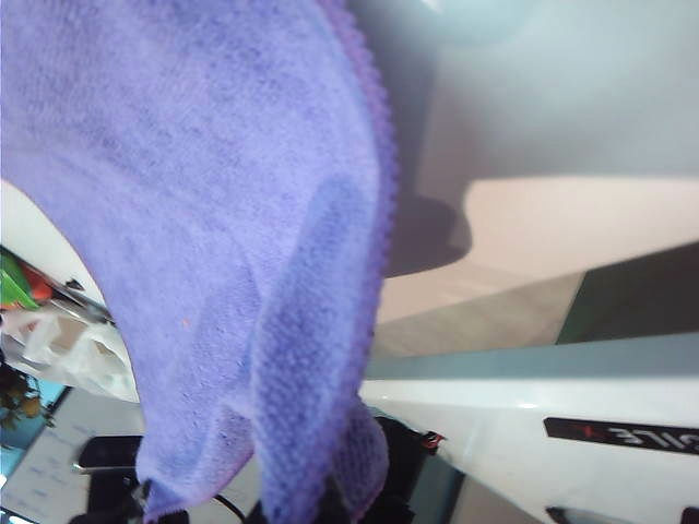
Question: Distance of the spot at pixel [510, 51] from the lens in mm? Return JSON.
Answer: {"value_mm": 89}

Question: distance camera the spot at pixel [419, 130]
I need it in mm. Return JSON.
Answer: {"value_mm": 115}

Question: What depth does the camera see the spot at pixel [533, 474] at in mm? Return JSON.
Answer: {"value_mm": 386}

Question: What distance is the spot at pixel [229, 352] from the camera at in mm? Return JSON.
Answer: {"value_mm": 237}

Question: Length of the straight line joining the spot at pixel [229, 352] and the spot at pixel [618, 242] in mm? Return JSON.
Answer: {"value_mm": 178}

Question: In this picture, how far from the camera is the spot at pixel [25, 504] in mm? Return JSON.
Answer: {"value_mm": 2270}

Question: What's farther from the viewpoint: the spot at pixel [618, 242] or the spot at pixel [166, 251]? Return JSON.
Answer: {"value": "spot at pixel [166, 251]"}

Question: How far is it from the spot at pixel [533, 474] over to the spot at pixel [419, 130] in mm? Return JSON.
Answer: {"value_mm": 356}

